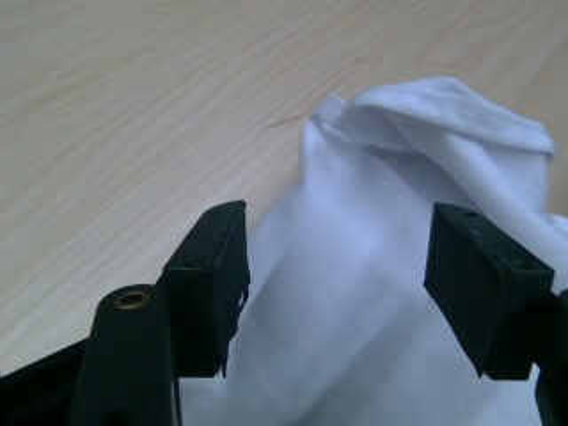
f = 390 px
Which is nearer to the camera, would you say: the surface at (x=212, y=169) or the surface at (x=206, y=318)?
The surface at (x=206, y=318)
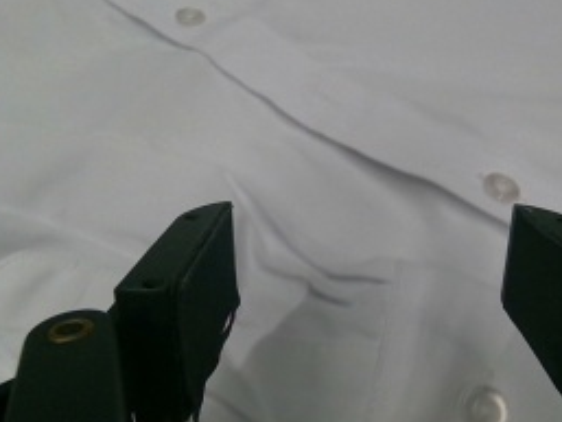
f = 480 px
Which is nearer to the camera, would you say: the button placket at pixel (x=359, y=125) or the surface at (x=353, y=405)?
The surface at (x=353, y=405)
